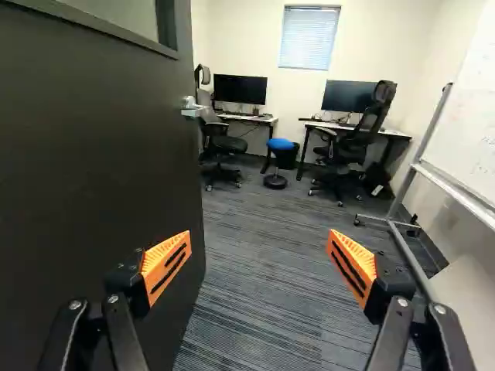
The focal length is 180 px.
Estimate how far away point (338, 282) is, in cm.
123.3
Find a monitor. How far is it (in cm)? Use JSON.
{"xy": [241, 89], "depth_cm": 268.1}
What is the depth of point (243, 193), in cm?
223.7
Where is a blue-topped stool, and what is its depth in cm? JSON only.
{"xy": [282, 147], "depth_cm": 212.3}
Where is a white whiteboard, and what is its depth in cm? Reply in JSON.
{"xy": [461, 146], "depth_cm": 105.2}
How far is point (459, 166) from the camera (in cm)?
104.0
